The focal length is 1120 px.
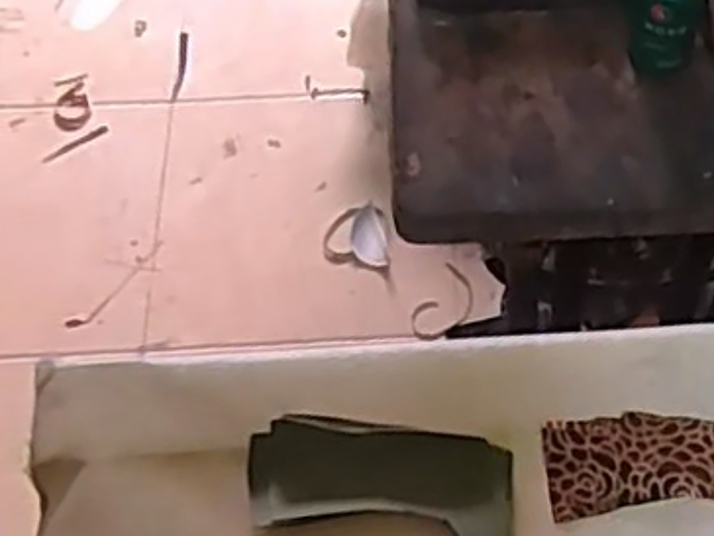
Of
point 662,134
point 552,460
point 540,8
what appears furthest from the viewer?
point 540,8

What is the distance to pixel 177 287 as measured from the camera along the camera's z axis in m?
1.564

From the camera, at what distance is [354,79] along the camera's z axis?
5.571 feet

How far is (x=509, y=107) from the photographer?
708 mm

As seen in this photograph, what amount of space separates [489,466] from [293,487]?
99 mm

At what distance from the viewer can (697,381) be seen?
583mm

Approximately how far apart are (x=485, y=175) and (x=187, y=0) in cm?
128.1

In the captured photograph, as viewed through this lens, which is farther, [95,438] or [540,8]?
[540,8]

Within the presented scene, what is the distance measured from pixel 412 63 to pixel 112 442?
307 mm

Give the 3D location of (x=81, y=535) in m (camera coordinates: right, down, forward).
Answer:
(-0.135, 0.134, 0.595)

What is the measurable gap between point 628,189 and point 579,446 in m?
0.169

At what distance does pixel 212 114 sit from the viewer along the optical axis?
1708 mm

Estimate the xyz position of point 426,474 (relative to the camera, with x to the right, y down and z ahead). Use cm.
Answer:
(3.6, 10.4, 57.1)

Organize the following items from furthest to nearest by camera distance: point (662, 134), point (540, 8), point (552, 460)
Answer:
point (540, 8) → point (662, 134) → point (552, 460)

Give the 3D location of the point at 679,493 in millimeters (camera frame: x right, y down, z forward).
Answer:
(165, 116, 560)

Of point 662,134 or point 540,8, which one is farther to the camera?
point 540,8

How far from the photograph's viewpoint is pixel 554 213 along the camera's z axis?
0.672m

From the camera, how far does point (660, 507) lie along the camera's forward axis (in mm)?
558

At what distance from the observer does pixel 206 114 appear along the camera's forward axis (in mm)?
1711

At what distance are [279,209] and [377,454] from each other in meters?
1.042

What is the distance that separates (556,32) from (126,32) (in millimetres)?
1208

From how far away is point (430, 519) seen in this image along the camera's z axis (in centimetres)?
56.5
